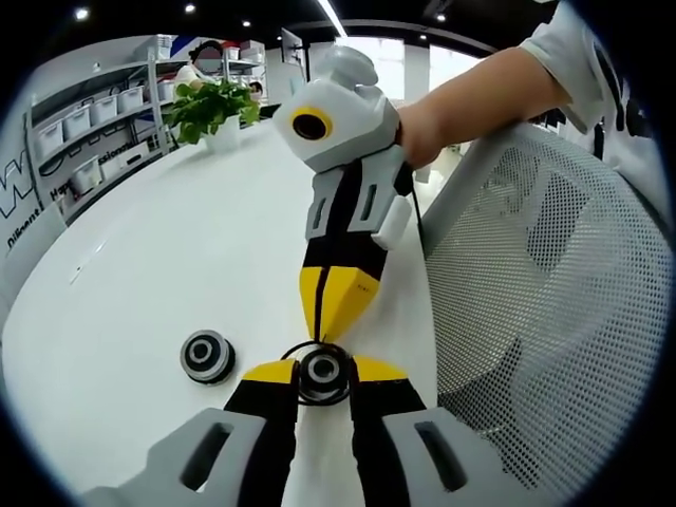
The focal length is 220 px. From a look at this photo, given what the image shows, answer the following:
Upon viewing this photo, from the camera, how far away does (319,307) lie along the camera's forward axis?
0.133m

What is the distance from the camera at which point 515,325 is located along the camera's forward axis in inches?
4.95

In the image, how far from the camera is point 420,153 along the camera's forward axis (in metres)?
0.172

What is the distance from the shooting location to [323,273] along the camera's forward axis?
5.44 inches

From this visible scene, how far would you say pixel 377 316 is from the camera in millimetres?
182

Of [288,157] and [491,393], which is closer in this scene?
[491,393]

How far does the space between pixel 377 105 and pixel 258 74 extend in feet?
15.587

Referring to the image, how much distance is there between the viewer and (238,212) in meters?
0.314

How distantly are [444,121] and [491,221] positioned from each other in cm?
11.2

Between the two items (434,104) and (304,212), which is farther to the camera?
(304,212)

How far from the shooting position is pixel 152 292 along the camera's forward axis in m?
0.195

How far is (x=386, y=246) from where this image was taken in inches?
4.96

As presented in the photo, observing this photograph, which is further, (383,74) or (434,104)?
(383,74)

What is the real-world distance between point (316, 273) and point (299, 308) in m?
0.061

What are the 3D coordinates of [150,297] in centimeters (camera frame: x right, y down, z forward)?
(-21.1, 4.6, 18.9)

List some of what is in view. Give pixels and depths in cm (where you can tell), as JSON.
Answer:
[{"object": "held wheel", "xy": [322, 376], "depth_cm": 12.6}, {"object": "thin black rubber ring", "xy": [296, 348]}]

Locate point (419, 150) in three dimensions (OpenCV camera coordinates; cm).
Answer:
(7.4, -9.3, 16.9)

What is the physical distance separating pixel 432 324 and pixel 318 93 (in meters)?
0.192
